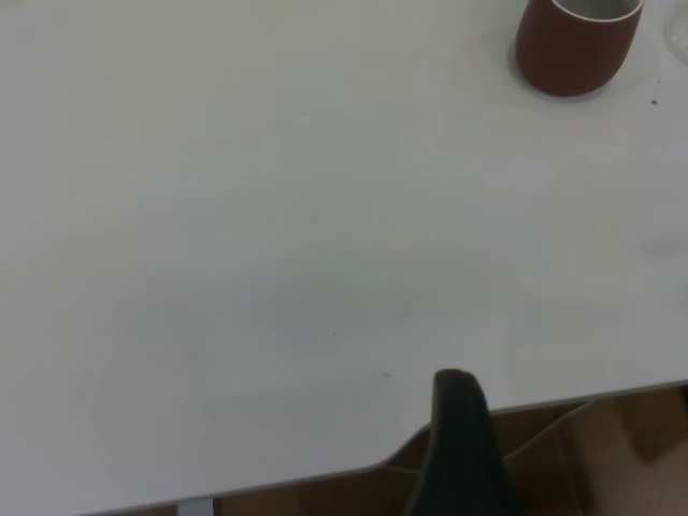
What's farther from the viewpoint: the brown cardboard box at pixel (602,463) or the spot at pixel (509,122)?
Options: the brown cardboard box at pixel (602,463) | the spot at pixel (509,122)
the brown cardboard box at pixel (602,463)
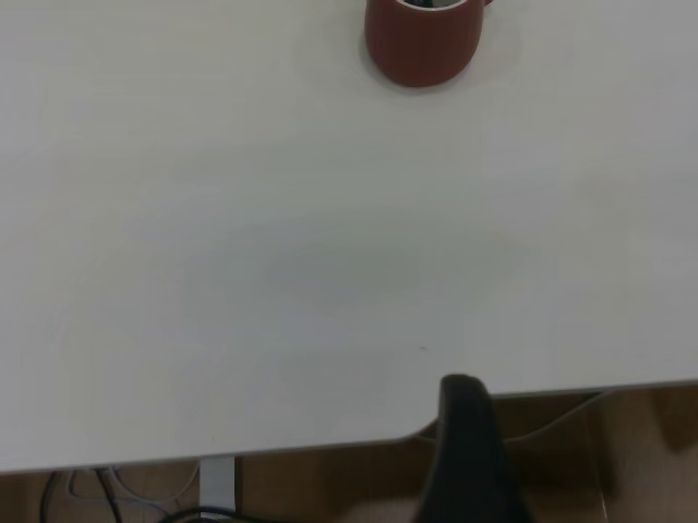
What's farther from the viewpoint: the wood-toned floor at pixel (327,479) or the spot at pixel (593,100)?
Options: the spot at pixel (593,100) | the wood-toned floor at pixel (327,479)
the wood-toned floor at pixel (327,479)
